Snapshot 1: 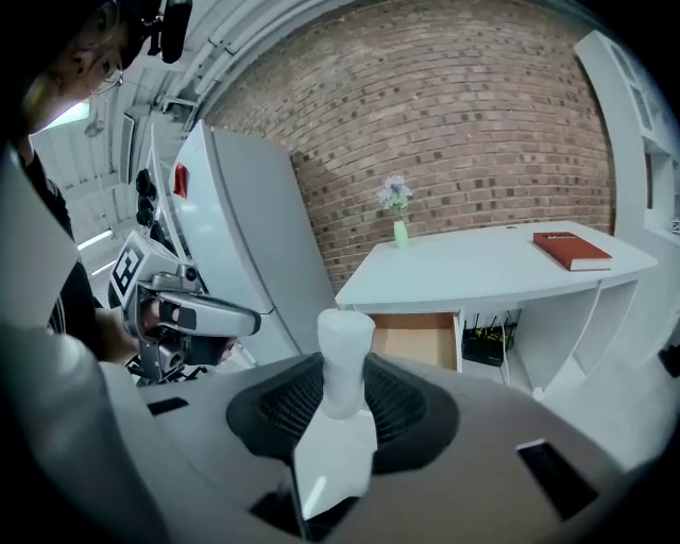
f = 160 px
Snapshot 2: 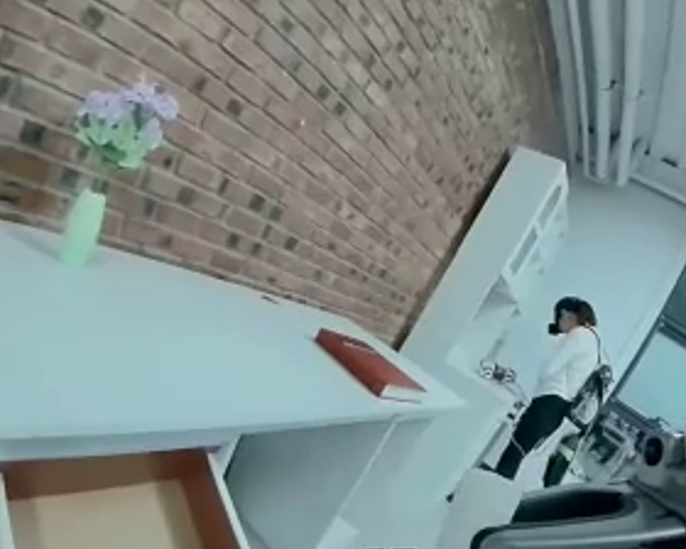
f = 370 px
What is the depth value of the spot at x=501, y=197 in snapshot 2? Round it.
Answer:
The spot at x=501, y=197 in snapshot 2 lies at roughly 196 cm from the camera.
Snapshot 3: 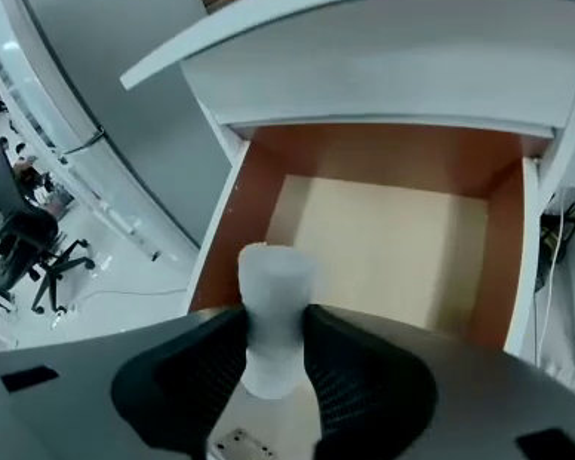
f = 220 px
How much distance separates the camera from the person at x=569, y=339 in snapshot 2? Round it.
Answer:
The person at x=569, y=339 in snapshot 2 lies at roughly 188 cm from the camera.
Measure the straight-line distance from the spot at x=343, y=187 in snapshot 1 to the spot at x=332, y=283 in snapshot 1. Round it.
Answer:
The spot at x=343, y=187 in snapshot 1 and the spot at x=332, y=283 in snapshot 1 are 72 cm apart.
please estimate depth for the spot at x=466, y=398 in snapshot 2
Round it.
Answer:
Along the camera's viewing axis, the spot at x=466, y=398 in snapshot 2 is 176 cm out.
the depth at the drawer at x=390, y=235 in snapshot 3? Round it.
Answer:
The camera sees the drawer at x=390, y=235 in snapshot 3 at a depth of 27 cm.
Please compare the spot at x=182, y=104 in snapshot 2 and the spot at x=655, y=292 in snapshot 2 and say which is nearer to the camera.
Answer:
Of the spot at x=655, y=292 in snapshot 2 and the spot at x=182, y=104 in snapshot 2, the one nearer the lens is the spot at x=182, y=104 in snapshot 2.
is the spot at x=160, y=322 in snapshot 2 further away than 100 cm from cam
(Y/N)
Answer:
N.
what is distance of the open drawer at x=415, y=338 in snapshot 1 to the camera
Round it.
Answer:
The distance between the camera and the open drawer at x=415, y=338 in snapshot 1 comes out to 54 cm.
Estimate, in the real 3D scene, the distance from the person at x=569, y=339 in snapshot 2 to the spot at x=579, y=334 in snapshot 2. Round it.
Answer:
The actual distance between the person at x=569, y=339 in snapshot 2 and the spot at x=579, y=334 in snapshot 2 is close to 6 cm.
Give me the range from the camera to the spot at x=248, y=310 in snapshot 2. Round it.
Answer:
The spot at x=248, y=310 in snapshot 2 has a depth from the camera of 95 cm.
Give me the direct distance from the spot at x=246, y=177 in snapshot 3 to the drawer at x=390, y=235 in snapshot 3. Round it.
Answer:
The spot at x=246, y=177 in snapshot 3 and the drawer at x=390, y=235 in snapshot 3 are 20 cm apart.
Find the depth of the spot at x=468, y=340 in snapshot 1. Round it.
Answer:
The distance from the camera to the spot at x=468, y=340 in snapshot 1 is 90 cm.
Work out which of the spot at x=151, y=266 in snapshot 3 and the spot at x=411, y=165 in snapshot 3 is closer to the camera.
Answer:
For the spot at x=151, y=266 in snapshot 3 versus the spot at x=411, y=165 in snapshot 3, closer to the camera is the spot at x=411, y=165 in snapshot 3.
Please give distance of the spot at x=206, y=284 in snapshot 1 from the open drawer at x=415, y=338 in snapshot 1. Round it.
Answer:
The real-world distance between the spot at x=206, y=284 in snapshot 1 and the open drawer at x=415, y=338 in snapshot 1 is approximately 117 cm.
